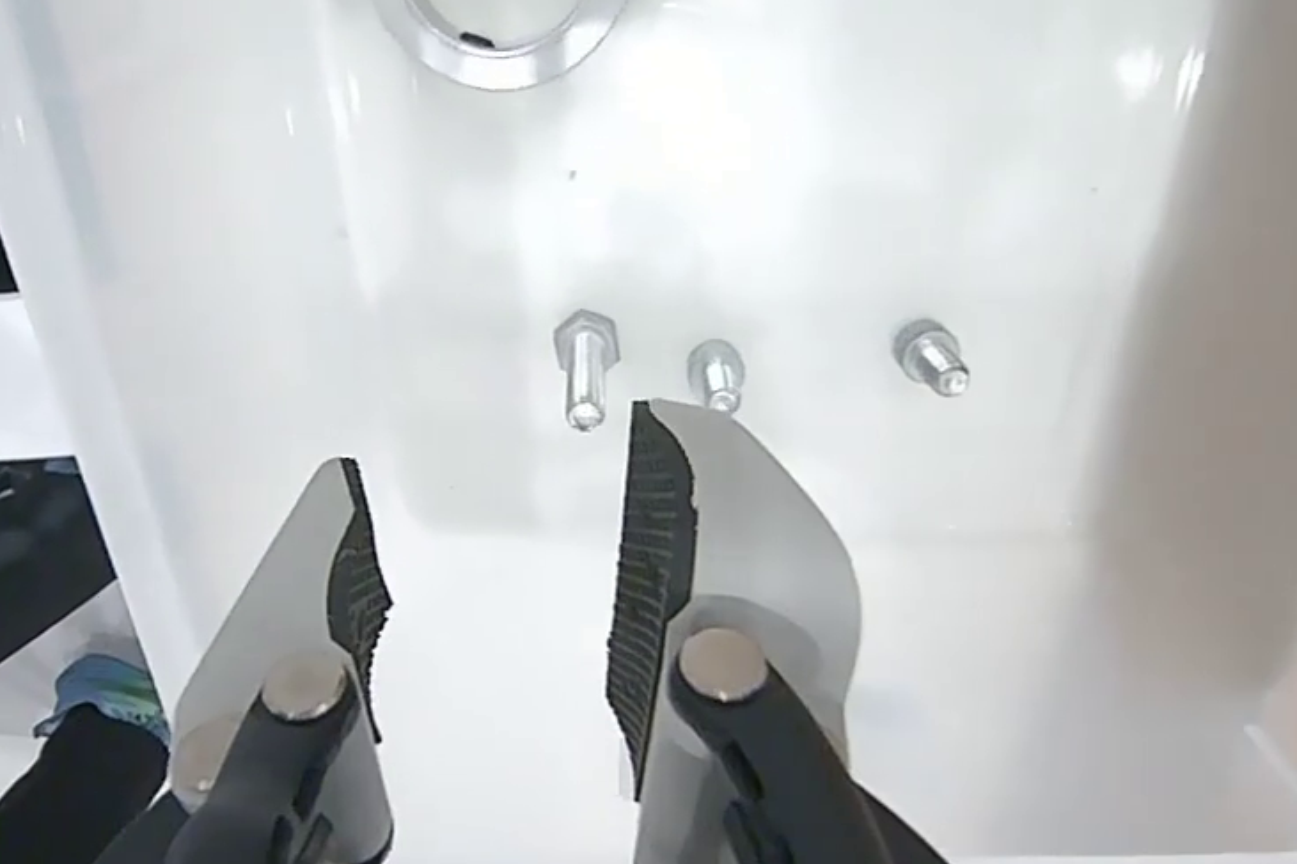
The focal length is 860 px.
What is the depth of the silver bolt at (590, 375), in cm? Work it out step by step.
Physical span ≈ 2.7 cm
Opposite edges: (581, 309), (598, 427)
Apparent span = √((598 − 581)² + (427 − 309)²) = 119 px
Depth = focal length × physical span ÷ apparent span = 860 × 2.7 ÷ 119 = 19.5 cm
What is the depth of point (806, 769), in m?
0.079
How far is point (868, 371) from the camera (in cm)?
19.5
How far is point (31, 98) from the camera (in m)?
0.091
